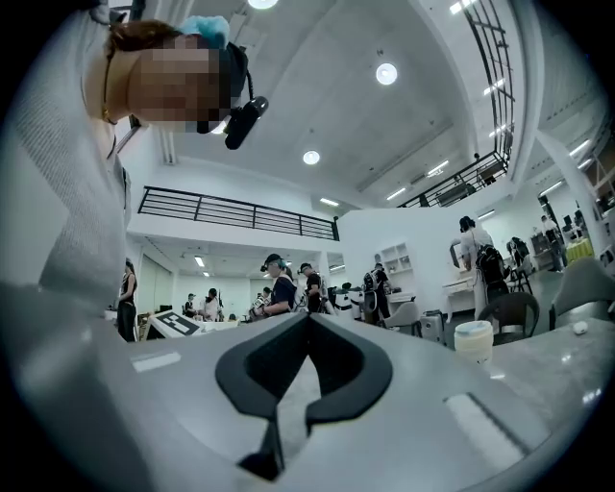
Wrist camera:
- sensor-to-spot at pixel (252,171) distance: 4.47 m
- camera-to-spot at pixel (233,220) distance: 3.66 m
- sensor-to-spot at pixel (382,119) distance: 3.71 m
